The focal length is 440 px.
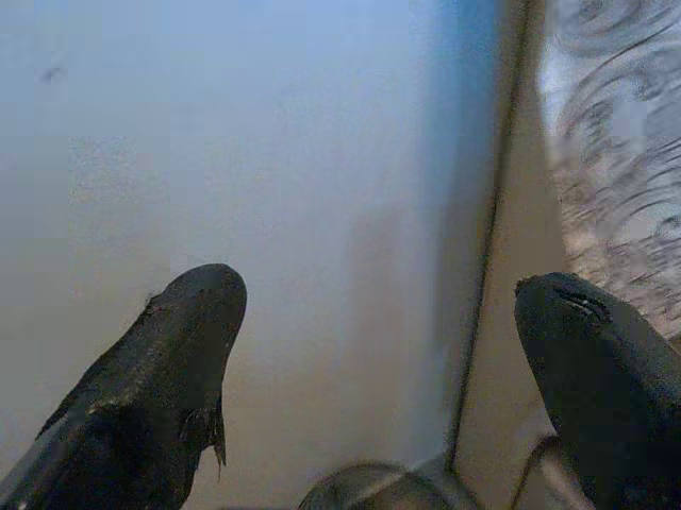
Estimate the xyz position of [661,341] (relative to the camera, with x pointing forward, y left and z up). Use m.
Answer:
(0.071, -0.051, -0.013)

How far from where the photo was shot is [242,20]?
0.958 feet

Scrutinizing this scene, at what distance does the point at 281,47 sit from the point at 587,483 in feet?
1.041

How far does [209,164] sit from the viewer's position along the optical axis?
1.077 feet

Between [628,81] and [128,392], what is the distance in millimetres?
373

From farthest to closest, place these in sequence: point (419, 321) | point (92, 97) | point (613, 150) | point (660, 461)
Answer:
point (419, 321) → point (613, 150) → point (92, 97) → point (660, 461)

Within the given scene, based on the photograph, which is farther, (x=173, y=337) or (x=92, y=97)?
(x=92, y=97)

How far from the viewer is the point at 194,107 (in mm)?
305

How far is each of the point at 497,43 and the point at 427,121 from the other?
3.69 inches

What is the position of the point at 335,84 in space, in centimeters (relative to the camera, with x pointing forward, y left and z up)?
(34.7, 0.8, 13.8)

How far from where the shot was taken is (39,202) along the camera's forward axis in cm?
28.7

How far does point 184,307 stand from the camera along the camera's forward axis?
0.079 meters

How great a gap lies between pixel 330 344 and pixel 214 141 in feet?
0.843

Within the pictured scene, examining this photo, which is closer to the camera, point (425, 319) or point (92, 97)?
point (92, 97)

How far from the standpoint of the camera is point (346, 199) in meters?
0.403

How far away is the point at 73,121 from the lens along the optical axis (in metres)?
0.274

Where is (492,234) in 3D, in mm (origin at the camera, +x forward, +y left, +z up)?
(529, -177, 28)

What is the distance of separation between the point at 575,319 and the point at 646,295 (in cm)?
36.0

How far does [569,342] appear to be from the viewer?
0.080m

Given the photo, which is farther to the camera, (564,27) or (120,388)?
(564,27)

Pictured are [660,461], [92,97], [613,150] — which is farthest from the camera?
[613,150]

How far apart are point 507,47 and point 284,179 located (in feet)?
0.791

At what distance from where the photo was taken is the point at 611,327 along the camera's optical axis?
74mm
